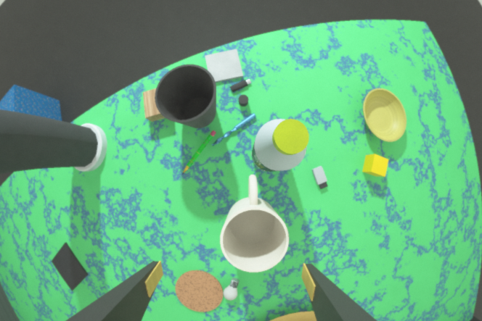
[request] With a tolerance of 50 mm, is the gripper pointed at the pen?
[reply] no
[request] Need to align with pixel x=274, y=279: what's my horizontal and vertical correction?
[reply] 61 mm right, 143 mm down
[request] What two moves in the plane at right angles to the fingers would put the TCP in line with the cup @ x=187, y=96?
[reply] 82 mm left, 169 mm up
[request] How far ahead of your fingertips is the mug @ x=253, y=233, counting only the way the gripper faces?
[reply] ~204 mm
